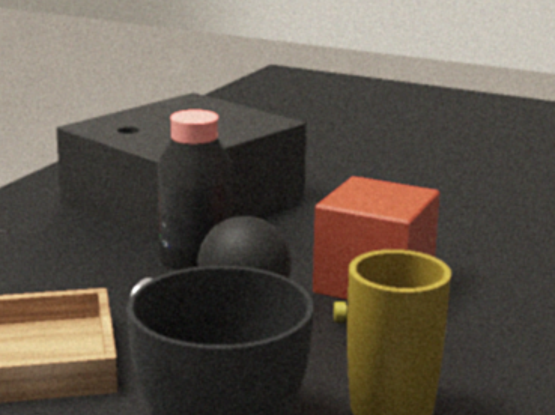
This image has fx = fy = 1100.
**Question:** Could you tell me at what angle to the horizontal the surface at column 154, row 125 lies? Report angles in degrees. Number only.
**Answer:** 0

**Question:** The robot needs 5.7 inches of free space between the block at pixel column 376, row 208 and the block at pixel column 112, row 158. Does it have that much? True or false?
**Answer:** false

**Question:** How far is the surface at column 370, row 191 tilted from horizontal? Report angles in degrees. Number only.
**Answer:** 0

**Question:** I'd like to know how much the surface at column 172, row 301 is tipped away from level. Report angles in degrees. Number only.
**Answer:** 87

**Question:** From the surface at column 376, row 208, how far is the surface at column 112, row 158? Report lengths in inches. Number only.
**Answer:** 8.3

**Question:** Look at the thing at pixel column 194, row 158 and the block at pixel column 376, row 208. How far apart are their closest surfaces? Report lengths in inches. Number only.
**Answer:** 2.7

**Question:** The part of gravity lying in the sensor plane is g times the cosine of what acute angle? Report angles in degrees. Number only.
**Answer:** 21

